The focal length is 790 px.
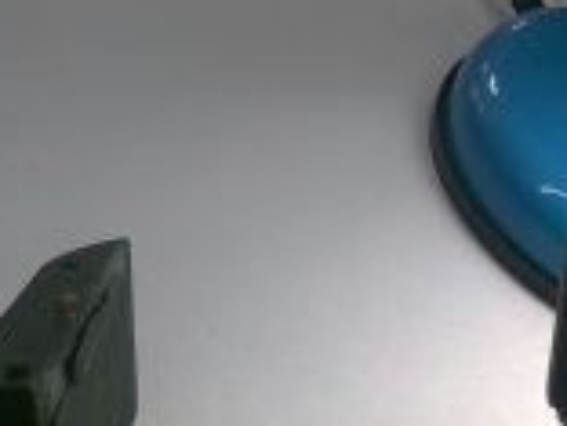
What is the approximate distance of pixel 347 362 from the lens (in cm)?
18.7

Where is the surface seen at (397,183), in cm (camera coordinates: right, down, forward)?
(3.4, -0.8, 23.6)

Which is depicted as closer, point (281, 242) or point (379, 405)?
point (379, 405)

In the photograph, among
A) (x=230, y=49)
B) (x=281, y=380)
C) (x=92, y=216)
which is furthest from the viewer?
(x=230, y=49)

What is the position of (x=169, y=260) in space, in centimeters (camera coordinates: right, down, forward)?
(-2.9, 1.2, 19.7)

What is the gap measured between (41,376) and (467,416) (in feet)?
0.45

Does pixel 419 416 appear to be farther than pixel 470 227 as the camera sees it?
No

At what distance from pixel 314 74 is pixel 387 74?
2.6cm

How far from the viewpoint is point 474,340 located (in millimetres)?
201

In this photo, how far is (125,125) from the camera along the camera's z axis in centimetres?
22.7

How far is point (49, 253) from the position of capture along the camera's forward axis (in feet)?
0.62

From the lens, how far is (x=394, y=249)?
0.710ft

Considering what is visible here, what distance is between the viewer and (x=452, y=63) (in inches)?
11.30

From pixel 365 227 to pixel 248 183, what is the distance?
3.4cm

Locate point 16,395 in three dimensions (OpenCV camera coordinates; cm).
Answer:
(-2.3, 1.6, 6.7)

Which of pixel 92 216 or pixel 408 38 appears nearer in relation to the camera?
pixel 92 216

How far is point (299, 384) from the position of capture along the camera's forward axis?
0.18m

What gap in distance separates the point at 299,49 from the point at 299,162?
56mm

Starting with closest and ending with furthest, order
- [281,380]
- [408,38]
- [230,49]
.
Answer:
[281,380]
[230,49]
[408,38]

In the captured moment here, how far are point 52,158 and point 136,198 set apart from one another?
0.03 m

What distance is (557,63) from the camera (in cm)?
25.4

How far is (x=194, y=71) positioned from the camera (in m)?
0.25
